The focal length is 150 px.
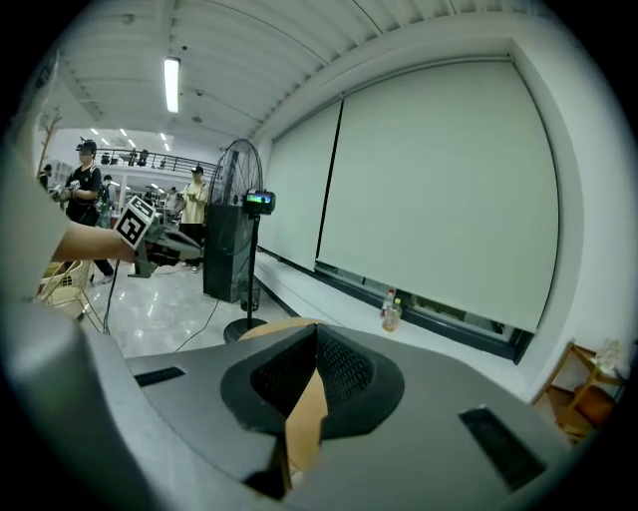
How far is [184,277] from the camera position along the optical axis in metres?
1.678

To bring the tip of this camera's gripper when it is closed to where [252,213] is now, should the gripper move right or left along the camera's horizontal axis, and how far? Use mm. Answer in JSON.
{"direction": "left", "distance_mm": 431}

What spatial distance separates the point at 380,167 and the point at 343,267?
0.848m

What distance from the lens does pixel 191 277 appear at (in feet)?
5.708

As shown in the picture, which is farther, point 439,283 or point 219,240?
point 219,240

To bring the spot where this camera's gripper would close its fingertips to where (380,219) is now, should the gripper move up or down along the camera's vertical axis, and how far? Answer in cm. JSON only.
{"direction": "up", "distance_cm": 29.9}

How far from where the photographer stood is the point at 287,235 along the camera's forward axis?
73.87 inches

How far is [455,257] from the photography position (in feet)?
2.229

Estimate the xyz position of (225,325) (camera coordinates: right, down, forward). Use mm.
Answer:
(-815, 619, 1102)

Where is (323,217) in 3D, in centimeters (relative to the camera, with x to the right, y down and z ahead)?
(2.6, -35.5, 143.9)

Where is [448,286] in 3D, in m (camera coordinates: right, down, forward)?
(0.722, 0.188, 0.700)

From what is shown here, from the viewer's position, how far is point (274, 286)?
1.720 m

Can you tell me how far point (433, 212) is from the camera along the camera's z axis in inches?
30.17

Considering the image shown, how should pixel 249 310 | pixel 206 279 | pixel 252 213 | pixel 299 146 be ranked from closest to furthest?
1. pixel 252 213
2. pixel 249 310
3. pixel 206 279
4. pixel 299 146

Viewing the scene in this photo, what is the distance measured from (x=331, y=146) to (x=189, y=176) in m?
7.539

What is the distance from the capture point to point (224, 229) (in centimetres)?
135.3

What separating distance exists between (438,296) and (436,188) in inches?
25.54

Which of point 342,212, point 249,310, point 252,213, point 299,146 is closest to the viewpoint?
point 252,213

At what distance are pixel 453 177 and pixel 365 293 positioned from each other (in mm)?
1045

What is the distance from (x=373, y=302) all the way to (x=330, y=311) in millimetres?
353

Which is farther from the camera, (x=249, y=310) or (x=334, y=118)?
(x=334, y=118)

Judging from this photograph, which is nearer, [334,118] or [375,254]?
[375,254]

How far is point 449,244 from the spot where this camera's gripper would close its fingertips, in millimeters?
952

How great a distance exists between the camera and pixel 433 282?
0.763 metres

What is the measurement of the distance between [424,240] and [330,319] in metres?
0.856

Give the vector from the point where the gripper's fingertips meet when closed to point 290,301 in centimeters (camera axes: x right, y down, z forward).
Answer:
(-30.0, 43.7, 137.6)

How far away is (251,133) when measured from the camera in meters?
2.551
